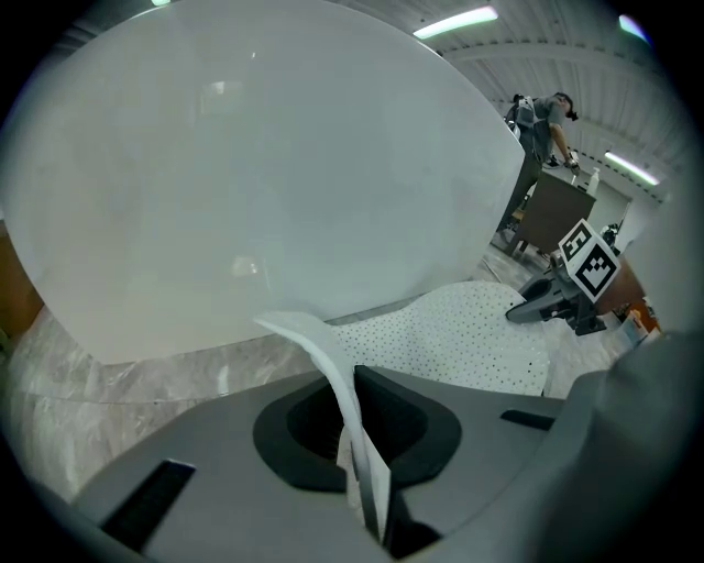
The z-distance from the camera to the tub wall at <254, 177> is 0.18 meters.
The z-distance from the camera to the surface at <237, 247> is 0.22 meters.
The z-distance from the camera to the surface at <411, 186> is 0.29 meters.
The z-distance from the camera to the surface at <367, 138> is 0.20 meters.
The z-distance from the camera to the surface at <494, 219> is 0.52 meters.
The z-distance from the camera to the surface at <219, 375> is 0.26 meters.
